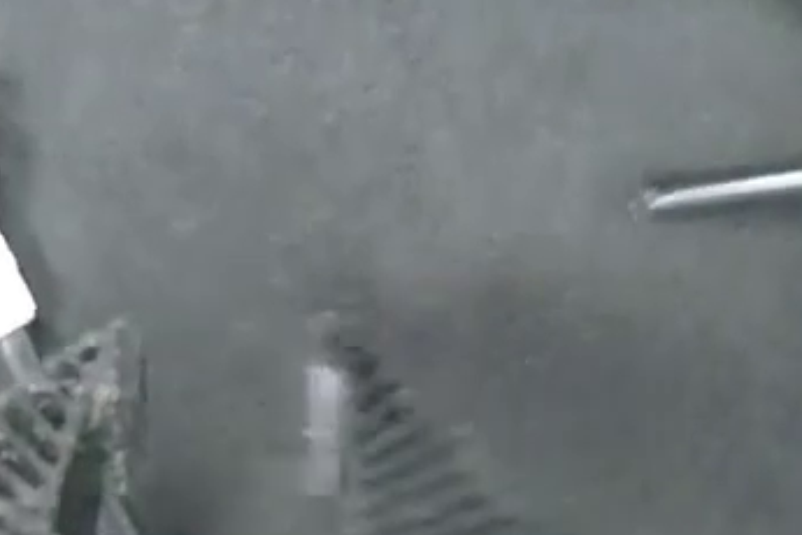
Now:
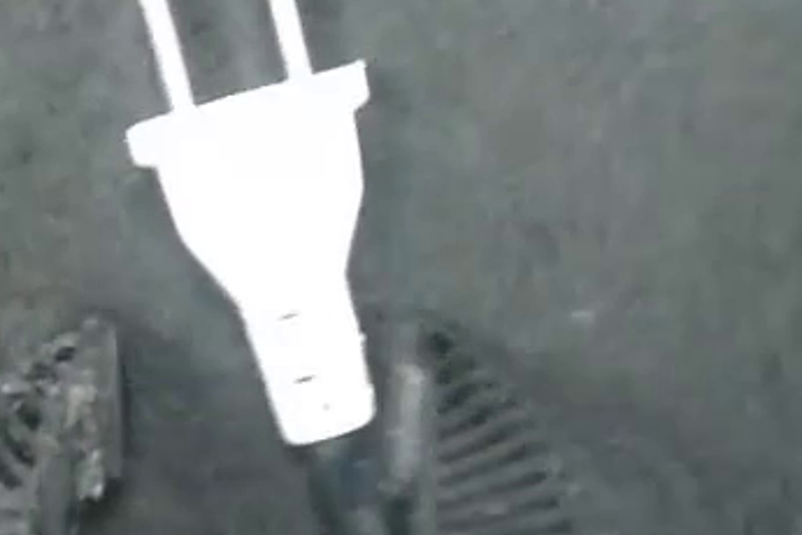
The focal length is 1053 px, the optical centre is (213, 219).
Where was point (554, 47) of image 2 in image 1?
[116, 33]
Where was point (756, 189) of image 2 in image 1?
[283, 111]
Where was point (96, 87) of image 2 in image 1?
out of view
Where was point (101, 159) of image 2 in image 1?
out of view
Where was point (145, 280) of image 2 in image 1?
out of view
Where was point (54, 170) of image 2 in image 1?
out of view
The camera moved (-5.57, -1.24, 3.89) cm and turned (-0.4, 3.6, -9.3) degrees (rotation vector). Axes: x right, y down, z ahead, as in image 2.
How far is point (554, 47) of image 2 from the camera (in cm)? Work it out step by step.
Match in image 1: (116, 33)
Lens distortion: small
Without the rotation = (116, 33) rotated by (0.4, -3.6, 9.3) degrees = (81, 5)
Disparity in x = 81 − 554 = -473 px
Pixels from centre = 81 − 213 = -132 px
Depth = (focal length × move right − pixels from centre × move ahead) / disparity = (1053 × (-5.57) − (-132) × 3.89) / (-473) = (-5865.21 − (-513.48)) / (-473) = -5351.73 / (-473) = 11.3 cm
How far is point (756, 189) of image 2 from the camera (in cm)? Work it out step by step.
Match in image 1: (283, 111)
Lens distortion: small
Without the rotation = (283, 111) rotated by (0.4, -3.6, 9.3) degrees = (234, 111)
Disparity in x = 234 − 756 = -522 px
Pixels from centre = 234 − 213 = 21 px
Depth = (focal length × move right − pixels from centre × move ahead) / disparity = (1053 × (-5.57) − 21 × 3.89) / (-522) = (-5865.21 − 81.69) / (-522) = -5946.9 / (-522) = 11.4 cm
